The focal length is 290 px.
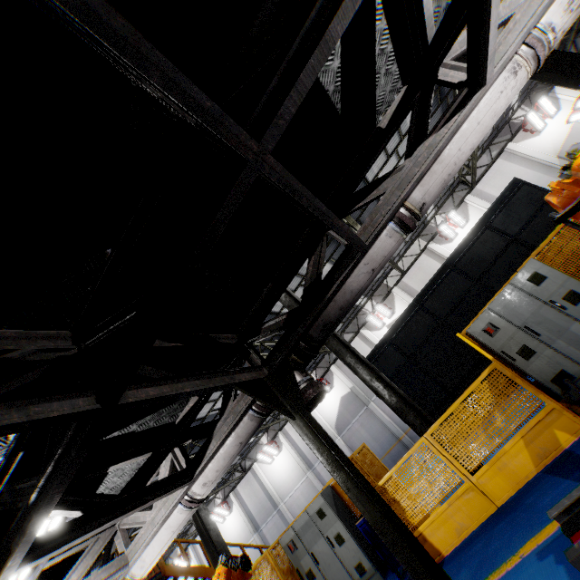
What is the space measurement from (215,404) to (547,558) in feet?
50.2

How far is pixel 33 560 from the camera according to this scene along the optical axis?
261cm

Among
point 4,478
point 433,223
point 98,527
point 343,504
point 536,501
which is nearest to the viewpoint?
point 4,478

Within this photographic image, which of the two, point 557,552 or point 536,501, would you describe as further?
point 536,501

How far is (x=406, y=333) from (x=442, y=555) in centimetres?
792

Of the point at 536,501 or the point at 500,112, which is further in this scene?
the point at 536,501

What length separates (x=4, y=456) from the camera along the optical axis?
2.72 m

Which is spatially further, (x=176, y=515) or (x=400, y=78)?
(x=176, y=515)

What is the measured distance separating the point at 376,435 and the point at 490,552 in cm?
1886

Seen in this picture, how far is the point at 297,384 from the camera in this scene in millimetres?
3559

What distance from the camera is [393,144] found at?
1280 centimetres

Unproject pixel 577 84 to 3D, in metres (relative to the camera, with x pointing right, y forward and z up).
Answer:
(6.21, 6.26, 4.43)

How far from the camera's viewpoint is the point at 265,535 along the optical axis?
82.0ft

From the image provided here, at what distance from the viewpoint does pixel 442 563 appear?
5195mm

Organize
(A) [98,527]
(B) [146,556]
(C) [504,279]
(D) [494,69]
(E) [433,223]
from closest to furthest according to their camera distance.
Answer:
(D) [494,69] → (A) [98,527] → (B) [146,556] → (C) [504,279] → (E) [433,223]

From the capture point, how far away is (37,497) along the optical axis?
235 cm

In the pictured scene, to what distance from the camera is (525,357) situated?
6117mm

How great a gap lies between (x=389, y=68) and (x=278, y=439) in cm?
2753

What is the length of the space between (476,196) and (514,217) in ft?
36.5

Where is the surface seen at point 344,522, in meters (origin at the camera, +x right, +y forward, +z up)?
(1.45, 7.65, -6.13)

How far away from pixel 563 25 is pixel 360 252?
292 cm

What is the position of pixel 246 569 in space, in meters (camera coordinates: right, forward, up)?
(-0.61, 4.09, -3.94)

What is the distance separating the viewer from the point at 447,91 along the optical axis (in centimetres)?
1311
